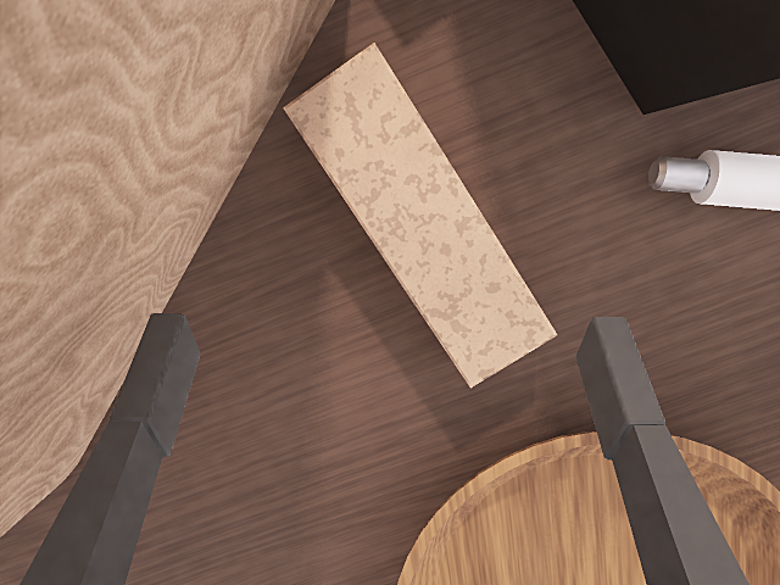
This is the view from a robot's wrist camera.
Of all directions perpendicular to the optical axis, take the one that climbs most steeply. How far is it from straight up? 78°.
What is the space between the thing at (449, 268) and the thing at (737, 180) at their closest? 4.5 centimeters.
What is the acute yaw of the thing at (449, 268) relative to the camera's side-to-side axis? 56°.
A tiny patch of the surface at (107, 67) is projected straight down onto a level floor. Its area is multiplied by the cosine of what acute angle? 90°.
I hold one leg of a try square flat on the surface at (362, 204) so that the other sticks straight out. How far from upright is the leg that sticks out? 0°.
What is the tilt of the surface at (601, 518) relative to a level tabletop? 0°.
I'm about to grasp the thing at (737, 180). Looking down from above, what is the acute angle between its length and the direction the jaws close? 4°.
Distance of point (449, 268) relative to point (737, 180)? 8.1 centimeters.
